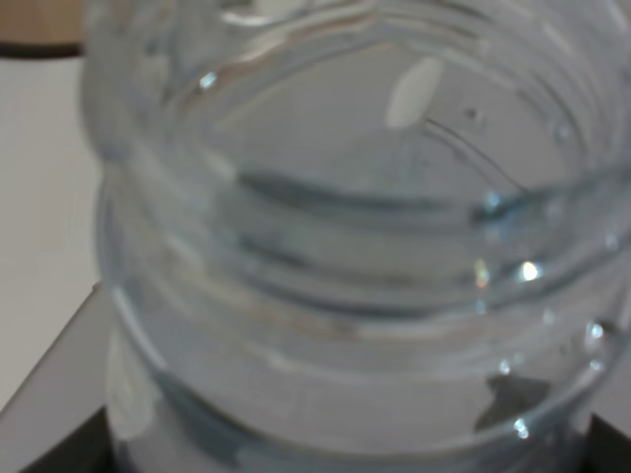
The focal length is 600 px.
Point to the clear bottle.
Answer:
(355, 247)

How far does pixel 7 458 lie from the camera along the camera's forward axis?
304mm
